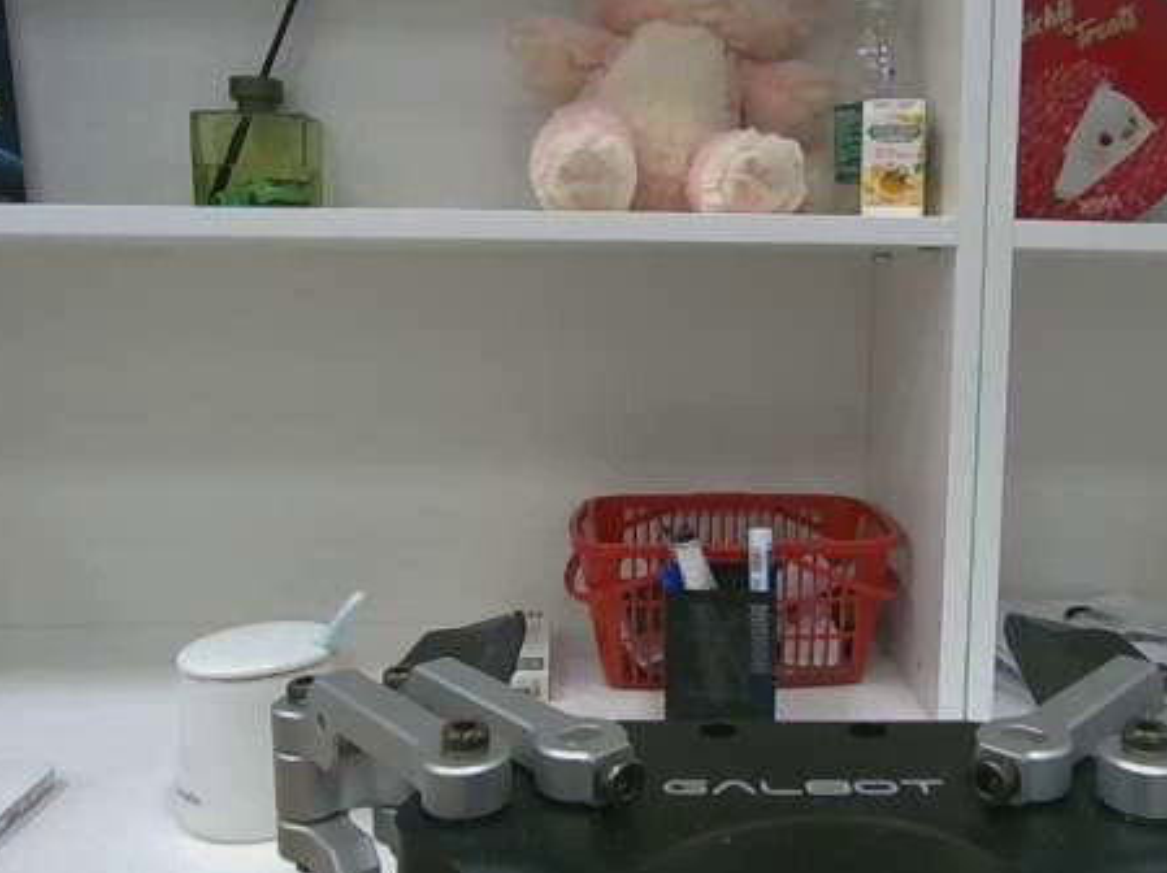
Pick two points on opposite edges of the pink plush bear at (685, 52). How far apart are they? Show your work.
True span ~ 22.1 cm
Endpoints: (513, 50), (796, 54)
Apparent span = sqrt((796 - 513)**2 + (54 - 50)**2) = 283 px
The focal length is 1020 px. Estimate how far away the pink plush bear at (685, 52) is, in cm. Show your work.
Distance from the camera = focal length * true span / apparent span = 1020 * 22.1 / 283 = 79.7 cm
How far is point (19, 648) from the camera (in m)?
0.815
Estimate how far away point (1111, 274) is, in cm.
89.4
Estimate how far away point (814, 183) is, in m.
0.773
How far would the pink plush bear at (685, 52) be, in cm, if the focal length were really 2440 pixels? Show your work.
Distance from the camera = focal length * true span / apparent span = 2440 * 22.1 / 283 = 190.5 cm
